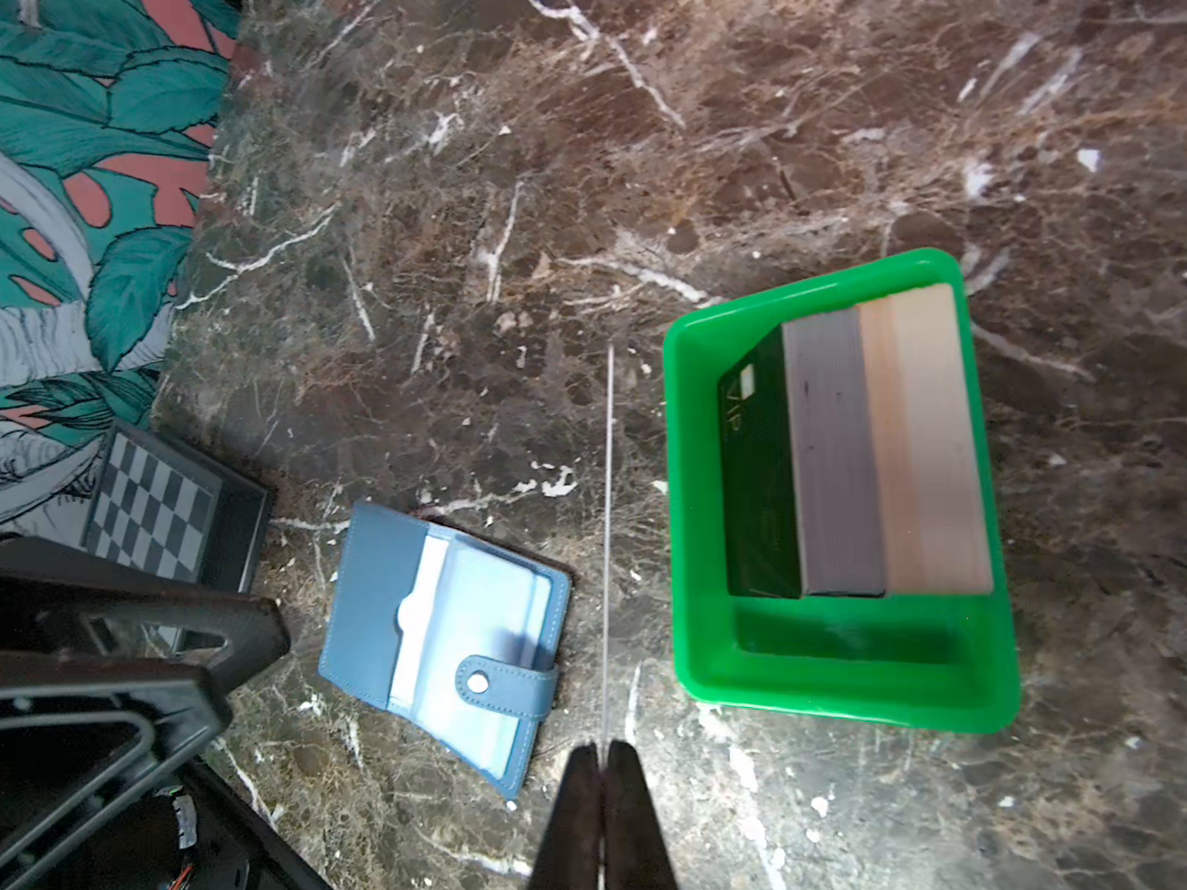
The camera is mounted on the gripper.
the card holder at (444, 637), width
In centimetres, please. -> 10.3 cm
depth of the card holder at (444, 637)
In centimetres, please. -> 27.9 cm
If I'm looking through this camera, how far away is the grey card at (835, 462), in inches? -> 6.3 in
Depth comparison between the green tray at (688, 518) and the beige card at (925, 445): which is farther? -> the green tray
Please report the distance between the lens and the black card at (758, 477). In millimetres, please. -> 184 mm
